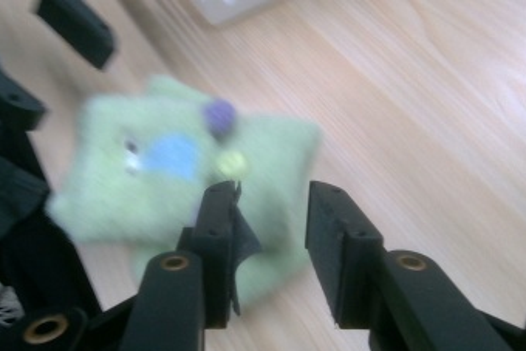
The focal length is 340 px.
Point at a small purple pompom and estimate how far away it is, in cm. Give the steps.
Position in the image: (220, 112)
Endpoints: (213, 103), (228, 133)
Span in pixels = √((228 - 213)² + (133 - 103)²) = 34 px
True span ≈ 1.5 cm
Distance from the camera = focal length × true span / span in pixels = 340 × 1.5 / 34 = 15.0 cm
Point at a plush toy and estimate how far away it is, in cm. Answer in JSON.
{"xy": [169, 143], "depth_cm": 13.7}
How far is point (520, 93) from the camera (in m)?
0.190
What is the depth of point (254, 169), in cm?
13.5
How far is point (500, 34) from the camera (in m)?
0.209
